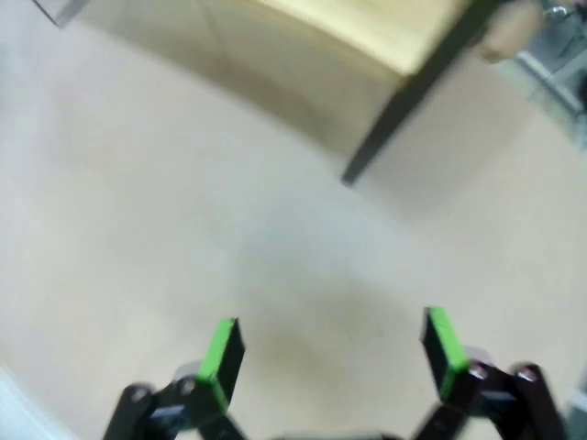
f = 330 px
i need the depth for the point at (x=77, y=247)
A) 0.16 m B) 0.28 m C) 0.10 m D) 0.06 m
B) 0.28 m
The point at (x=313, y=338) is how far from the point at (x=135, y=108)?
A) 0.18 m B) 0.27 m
B) 0.27 m
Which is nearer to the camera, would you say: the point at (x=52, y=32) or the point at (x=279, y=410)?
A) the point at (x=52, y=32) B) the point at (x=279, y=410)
B) the point at (x=279, y=410)
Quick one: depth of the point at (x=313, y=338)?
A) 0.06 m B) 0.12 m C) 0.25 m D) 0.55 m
C) 0.25 m
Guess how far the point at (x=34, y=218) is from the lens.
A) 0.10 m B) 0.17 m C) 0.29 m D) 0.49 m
C) 0.29 m
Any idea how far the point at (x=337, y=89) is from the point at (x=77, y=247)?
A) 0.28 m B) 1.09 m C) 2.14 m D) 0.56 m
A) 0.28 m
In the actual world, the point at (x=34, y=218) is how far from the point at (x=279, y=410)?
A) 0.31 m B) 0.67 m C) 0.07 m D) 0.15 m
A) 0.31 m
